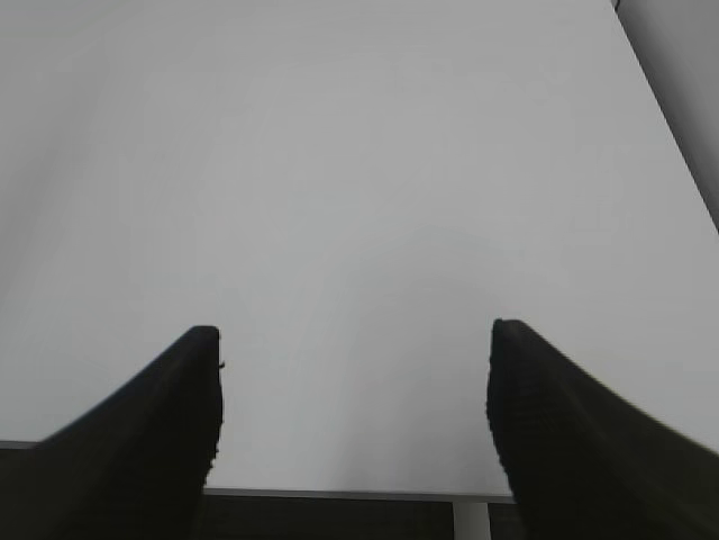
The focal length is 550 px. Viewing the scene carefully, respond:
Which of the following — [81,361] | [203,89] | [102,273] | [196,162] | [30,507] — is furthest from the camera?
[203,89]

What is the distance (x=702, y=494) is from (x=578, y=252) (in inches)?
15.99

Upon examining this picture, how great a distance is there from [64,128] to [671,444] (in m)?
0.58

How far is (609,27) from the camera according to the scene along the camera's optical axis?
635mm

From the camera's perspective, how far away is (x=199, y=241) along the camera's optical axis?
449 millimetres

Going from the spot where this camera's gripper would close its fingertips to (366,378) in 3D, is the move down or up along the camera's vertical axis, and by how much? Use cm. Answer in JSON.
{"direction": "down", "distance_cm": 6.3}

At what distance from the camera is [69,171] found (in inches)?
19.54

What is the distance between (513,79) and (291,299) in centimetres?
34.2

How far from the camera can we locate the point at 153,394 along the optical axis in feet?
0.29

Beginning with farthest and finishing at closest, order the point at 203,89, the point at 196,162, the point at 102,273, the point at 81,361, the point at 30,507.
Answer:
the point at 203,89, the point at 196,162, the point at 102,273, the point at 81,361, the point at 30,507

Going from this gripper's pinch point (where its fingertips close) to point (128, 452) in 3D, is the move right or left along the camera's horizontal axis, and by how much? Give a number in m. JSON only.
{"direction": "left", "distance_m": 0.031}

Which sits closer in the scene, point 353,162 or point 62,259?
point 62,259

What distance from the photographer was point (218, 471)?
342mm

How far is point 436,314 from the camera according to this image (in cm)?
40.9

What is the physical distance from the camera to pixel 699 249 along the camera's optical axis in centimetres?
44.6

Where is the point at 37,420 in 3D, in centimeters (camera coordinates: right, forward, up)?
(-21.0, 36.0, -11.1)

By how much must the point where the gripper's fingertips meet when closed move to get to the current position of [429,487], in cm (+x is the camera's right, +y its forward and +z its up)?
(4.2, 21.7, -12.0)

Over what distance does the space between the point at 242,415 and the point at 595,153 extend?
0.38 meters

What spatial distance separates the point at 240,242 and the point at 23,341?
0.17m

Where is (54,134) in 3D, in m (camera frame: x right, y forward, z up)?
(-0.290, 0.525, 0.108)

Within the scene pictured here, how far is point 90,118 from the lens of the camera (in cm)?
53.9

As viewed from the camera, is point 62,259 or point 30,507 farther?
point 62,259

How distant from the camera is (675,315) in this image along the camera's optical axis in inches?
16.12

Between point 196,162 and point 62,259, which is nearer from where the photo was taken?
point 62,259

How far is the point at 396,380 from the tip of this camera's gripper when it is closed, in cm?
26.6

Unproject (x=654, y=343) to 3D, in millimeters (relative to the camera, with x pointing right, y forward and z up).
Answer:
(208, 396, -67)

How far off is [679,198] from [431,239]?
0.22m
